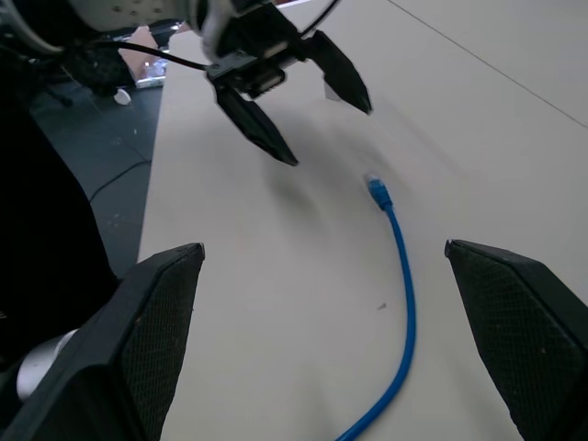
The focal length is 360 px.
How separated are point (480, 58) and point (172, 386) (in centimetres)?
45.6

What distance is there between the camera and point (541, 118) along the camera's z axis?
1.024 ft

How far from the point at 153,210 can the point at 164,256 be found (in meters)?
0.258

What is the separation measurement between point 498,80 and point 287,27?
24.1 centimetres

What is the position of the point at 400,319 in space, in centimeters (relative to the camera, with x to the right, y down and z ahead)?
(6.4, 5.7, 20.9)

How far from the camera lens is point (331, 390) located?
0.192 metres

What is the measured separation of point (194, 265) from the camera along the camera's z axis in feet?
0.316

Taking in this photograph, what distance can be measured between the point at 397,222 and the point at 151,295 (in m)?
0.214

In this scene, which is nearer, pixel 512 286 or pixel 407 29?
pixel 512 286

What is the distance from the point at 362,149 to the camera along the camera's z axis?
322mm

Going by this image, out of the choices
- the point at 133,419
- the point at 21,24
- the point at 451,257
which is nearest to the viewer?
the point at 133,419

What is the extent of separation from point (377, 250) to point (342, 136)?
0.136 meters

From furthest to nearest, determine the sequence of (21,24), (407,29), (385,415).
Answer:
(407,29) → (21,24) → (385,415)

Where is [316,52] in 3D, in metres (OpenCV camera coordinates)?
(0.020, -0.125, 0.268)

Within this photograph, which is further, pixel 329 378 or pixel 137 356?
pixel 329 378

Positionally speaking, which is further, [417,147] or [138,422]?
[417,147]

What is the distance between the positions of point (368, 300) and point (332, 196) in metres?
0.098

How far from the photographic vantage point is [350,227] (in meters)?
0.265

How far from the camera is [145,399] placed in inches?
2.54

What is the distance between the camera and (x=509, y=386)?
0.074 m

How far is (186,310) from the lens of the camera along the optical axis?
8.9 cm

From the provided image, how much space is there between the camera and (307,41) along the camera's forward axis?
0.266m

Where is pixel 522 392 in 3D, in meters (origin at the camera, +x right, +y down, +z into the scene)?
(0.045, 0.034, 0.070)
